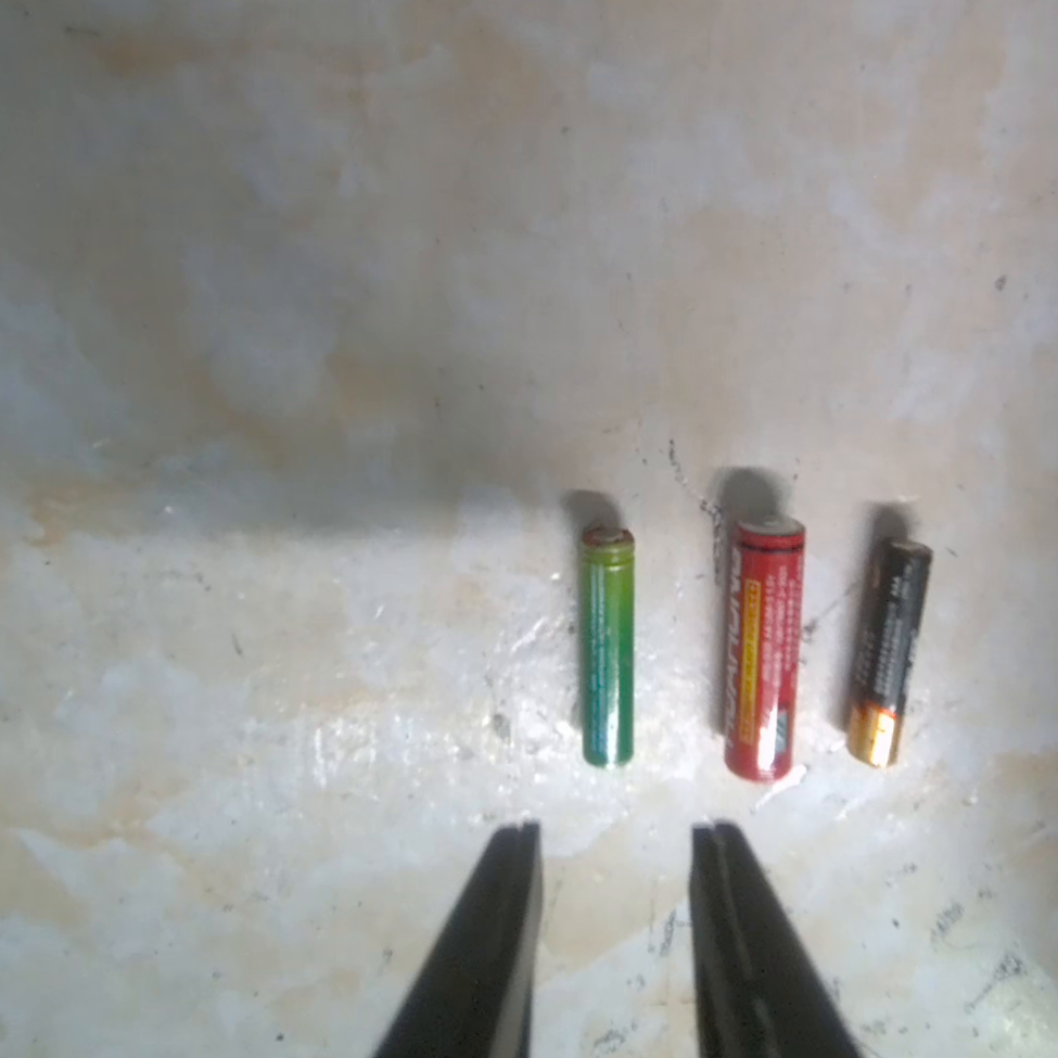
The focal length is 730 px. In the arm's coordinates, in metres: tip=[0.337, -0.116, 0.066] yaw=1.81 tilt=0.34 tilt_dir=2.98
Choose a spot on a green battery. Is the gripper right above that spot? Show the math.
Green battery: at (607, 546)
Going straight down, the gripper lands at: (604, 695)
Gap right in the image ~ 0.000 m
Gap up in the image ~ 0.027 m
Image right, in the arm's axes = (cos(yaw), sin(yaw)) = (cos(1.81), sin(1.81)) = (-0.237, 0.972)
Image up, in the arm's axes = (-sin(yaw), cos(yaw)) = (-0.972, -0.237)
Move = gap right * image right + gap up * image up = 0.000 * (-0.237, 0.972) + 0.027 * (-0.972, -0.237) = (-0.026, -0.006) m
Goal = tip + move = (0.337, -0.116) + (-0.026, -0.006) = (0.311, -0.122) m
Length of the move = sqrt((-0.026)**2 + (-0.006)**2) = 0.027 m
Lined up (within 0.02 m)? 0.027 >= 0.02, so no
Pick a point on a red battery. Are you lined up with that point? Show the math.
Red battery: at (765, 591)
Going straight down, the gripper lands at: (604, 695)
Gap right in the image ~ 0.029 m
Gap up in the image ~ 0.019 m
Image right, in the arm's axes = (cos(yaw), sin(yaw)) = (cos(1.81), sin(1.81)) = (-0.237, 0.972)
Image up, in the arm's axes = (-sin(yaw), cos(yaw)) = (-0.972, -0.237)
Move = gap right * image right + gap up * image up = 0.029 * (-0.237, 0.972) + 0.019 * (-0.972, -0.237) = (-0.025, 0.024) m
Goal = tip + move = (0.337, -0.116) + (-0.025, 0.024) = (0.312, -0.092) m
Length of the move = sqrt((-0.025)**2 + 0.024**2) = 0.035 m
Lined up (within 0.02 m)? 0.035 >= 0.02, so no
